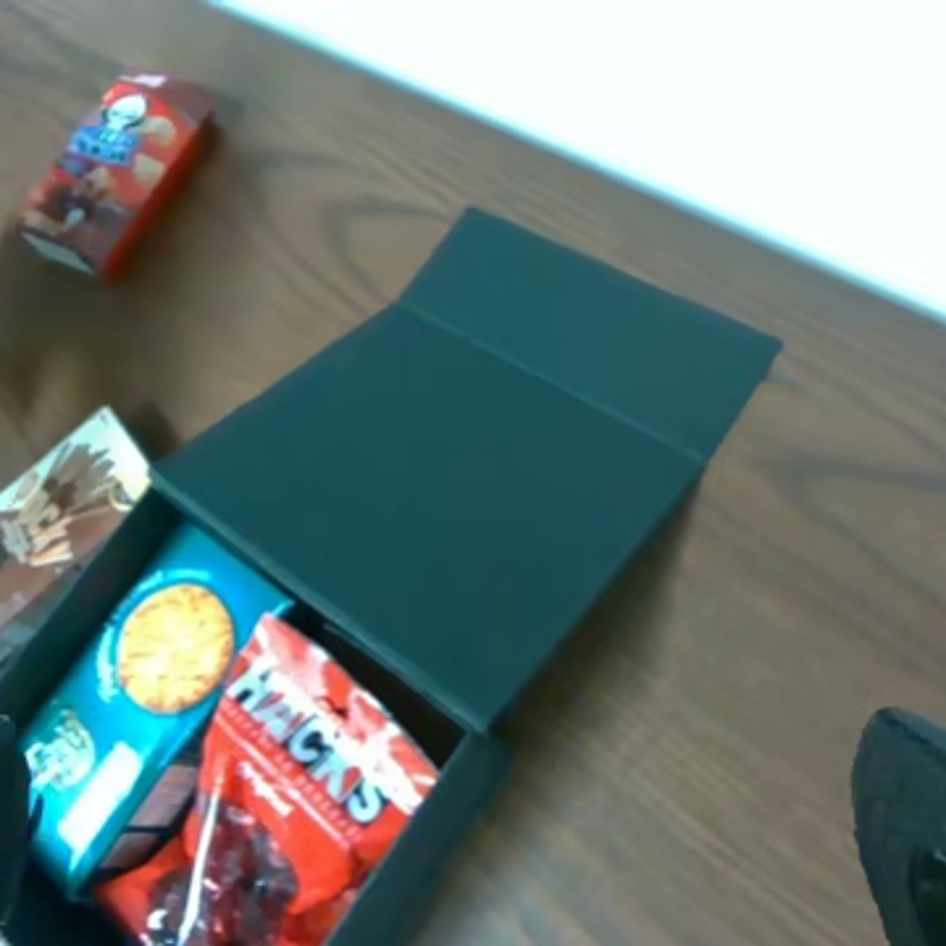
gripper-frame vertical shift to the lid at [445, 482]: 102 millimeters down
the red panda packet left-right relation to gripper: left
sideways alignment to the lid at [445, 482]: 6 millimeters to the right
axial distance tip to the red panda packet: 203 millimeters
